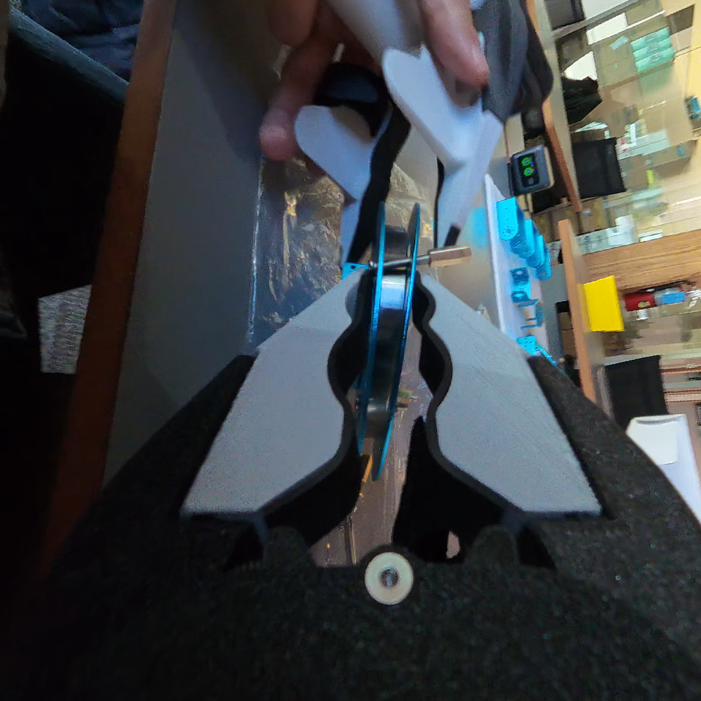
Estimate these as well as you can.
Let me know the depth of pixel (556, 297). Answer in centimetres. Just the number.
136.5
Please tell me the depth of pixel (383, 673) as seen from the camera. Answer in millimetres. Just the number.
47
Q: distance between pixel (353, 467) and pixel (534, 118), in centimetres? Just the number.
199.4
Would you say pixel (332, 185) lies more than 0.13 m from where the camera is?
yes
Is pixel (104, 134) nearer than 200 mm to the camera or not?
no
